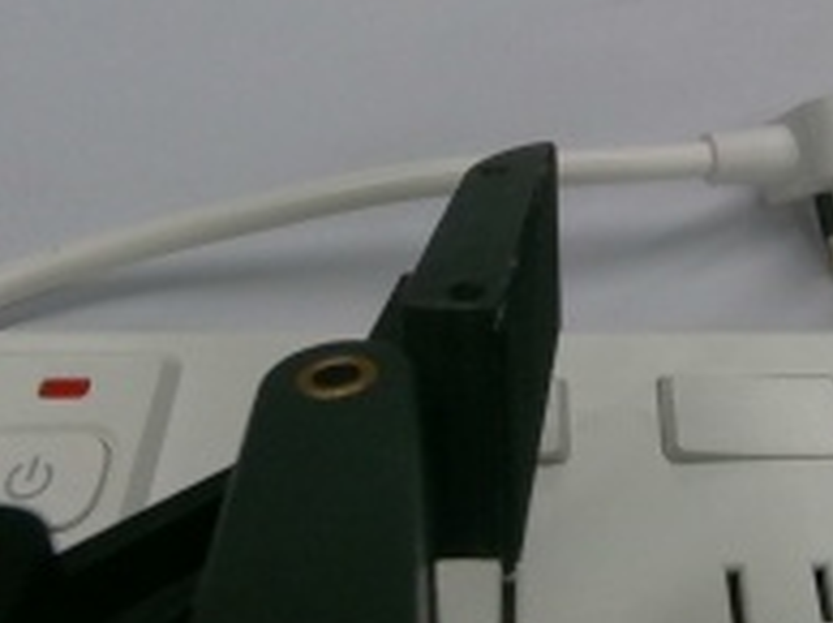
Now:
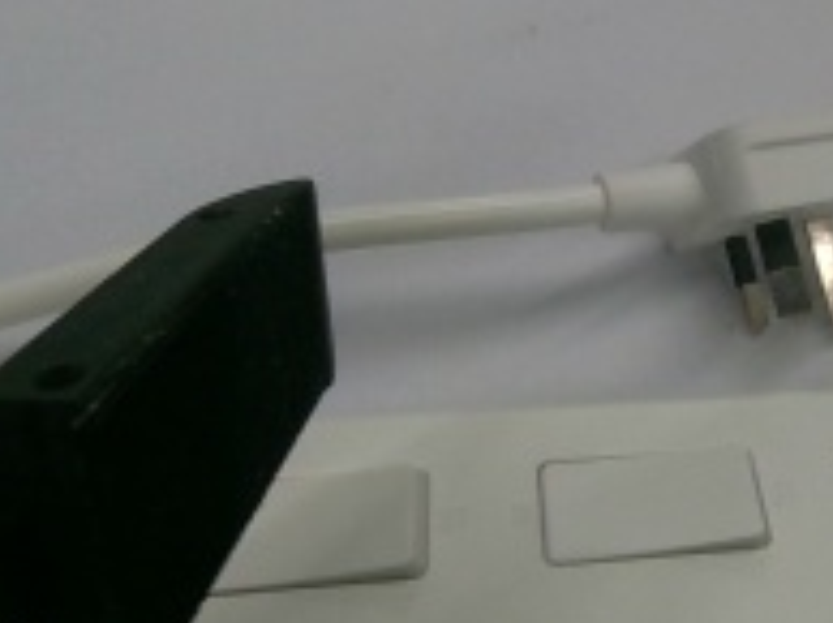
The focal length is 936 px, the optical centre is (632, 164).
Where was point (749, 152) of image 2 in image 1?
out of view
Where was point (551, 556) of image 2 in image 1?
[669, 453]
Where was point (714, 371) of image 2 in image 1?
[800, 311]
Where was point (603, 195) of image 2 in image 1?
[711, 152]
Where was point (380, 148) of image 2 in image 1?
[505, 101]
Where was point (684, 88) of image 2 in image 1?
[777, 53]
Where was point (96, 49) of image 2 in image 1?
[255, 4]
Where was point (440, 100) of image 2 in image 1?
[556, 59]
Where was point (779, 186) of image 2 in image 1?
out of view
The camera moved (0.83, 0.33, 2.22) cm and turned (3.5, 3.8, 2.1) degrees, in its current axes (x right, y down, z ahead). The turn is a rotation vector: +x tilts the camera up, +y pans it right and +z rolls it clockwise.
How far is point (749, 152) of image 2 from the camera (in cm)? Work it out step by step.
Same point in image 1: out of view, so can't triangulate
Estimated depth: about 15.7 cm
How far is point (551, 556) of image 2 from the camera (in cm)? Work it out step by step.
Same point in image 1: (669, 453)
Lens distortion: small
With the camera's turn undone = (669, 453) rotated by (-3.5, -3.8, -2.1) degrees = (619, 516)
Shift in x = 619 - 551 = 68 px
Pixels from centre = 619 - 632 = -13 px
Depth = (focal length * move right - pixels from centre * move ahead) / shift = (936 * 0.83 - (-13) * 2.22) / 68 = (776.88 - (-28.86)) / 68 = 805.74 / 68 = 11.8 cm
